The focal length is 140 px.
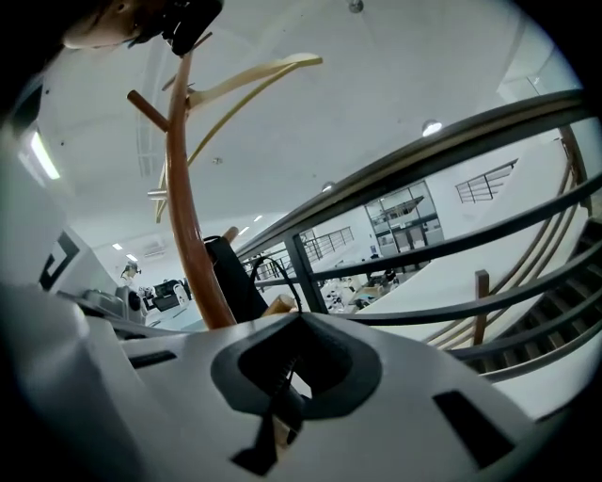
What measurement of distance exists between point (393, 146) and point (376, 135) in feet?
3.113

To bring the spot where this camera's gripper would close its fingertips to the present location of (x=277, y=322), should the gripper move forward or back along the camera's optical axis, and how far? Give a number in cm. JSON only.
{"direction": "back", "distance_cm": 2.0}

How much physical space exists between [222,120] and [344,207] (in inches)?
12.42

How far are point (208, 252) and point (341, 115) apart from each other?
3540 millimetres

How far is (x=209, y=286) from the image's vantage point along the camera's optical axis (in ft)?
0.434

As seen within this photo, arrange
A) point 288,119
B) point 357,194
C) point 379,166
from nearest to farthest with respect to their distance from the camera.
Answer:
point 379,166, point 357,194, point 288,119

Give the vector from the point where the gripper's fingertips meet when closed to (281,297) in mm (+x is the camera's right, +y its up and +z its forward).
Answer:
(-14, 0, 26)

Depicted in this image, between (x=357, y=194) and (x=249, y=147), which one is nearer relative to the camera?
(x=357, y=194)

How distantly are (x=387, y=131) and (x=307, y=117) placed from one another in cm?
223.7

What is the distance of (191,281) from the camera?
126 millimetres

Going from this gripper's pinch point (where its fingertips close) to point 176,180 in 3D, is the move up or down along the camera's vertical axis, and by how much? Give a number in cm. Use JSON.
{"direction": "up", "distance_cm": 12.8}

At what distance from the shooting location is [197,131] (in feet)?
5.418

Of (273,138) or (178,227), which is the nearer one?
(178,227)

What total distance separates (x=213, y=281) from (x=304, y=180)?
14.850ft

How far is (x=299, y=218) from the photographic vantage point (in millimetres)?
447

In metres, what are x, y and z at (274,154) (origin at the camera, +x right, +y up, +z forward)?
(-0.666, 1.999, 2.897)

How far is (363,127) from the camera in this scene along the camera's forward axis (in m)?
2.682

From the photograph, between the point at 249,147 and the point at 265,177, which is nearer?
the point at 249,147

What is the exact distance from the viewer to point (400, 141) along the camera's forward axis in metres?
3.190

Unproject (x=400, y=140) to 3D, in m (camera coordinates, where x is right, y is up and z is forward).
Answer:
(2.848, 2.995, 3.150)

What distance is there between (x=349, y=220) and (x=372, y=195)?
610.8cm

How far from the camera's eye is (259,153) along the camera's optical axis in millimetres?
2710

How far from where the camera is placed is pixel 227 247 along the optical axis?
7.30 inches

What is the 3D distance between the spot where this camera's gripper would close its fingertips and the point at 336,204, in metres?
0.313

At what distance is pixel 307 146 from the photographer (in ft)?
9.801

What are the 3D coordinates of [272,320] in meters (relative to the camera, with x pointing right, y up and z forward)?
(-0.021, -0.054, 0.090)

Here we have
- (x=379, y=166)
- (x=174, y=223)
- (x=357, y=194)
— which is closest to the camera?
(x=174, y=223)
